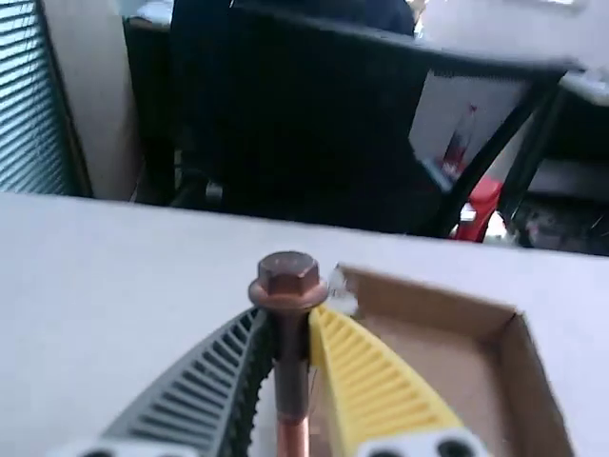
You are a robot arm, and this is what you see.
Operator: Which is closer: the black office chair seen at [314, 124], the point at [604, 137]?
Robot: The black office chair seen at [314, 124].
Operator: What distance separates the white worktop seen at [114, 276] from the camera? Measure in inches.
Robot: Roughly 13.6 inches.
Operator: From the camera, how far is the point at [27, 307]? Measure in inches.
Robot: Roughly 12.2 inches.
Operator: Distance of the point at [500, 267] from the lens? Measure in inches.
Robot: Roughly 17.6 inches.
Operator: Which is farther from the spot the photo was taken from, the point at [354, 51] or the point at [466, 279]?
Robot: The point at [354, 51].
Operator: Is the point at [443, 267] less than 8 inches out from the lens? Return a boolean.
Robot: False
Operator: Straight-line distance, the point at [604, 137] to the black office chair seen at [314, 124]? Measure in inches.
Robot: Roughly 66.5 inches.
